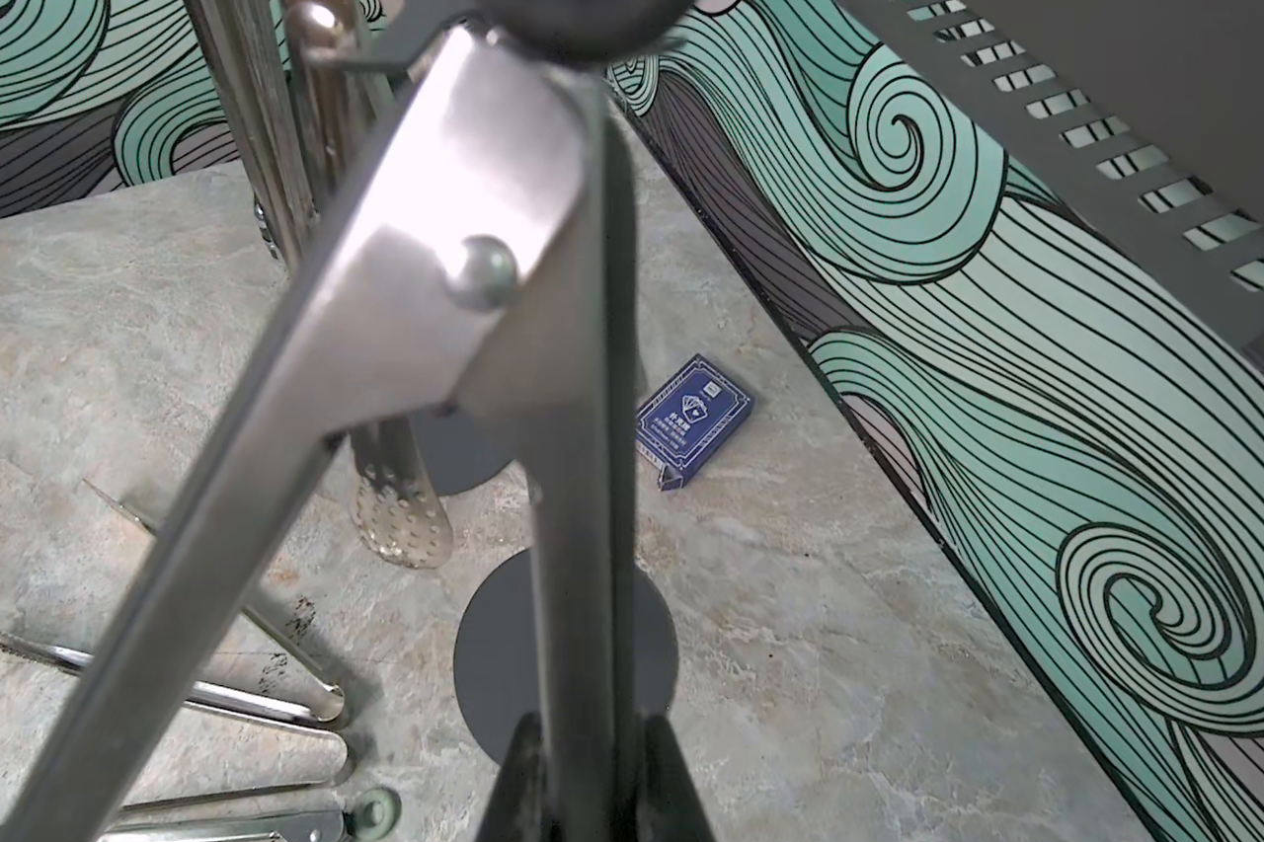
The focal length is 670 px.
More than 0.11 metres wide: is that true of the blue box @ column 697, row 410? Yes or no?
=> no
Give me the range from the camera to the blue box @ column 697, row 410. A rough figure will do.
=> 0.53 metres
